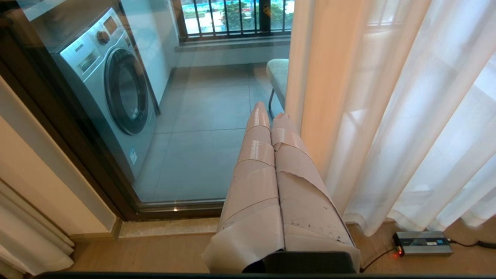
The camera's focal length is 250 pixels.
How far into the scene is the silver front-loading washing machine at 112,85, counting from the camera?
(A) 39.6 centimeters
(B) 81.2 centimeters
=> B
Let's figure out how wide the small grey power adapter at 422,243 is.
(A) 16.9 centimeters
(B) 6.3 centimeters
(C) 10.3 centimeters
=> C
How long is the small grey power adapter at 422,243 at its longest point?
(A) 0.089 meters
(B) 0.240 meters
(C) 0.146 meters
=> B
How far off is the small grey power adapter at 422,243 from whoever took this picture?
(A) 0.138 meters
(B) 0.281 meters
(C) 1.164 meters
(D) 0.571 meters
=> C
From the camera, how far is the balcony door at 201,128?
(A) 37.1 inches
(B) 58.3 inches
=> A
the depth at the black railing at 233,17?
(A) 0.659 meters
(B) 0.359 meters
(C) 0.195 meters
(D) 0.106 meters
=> A
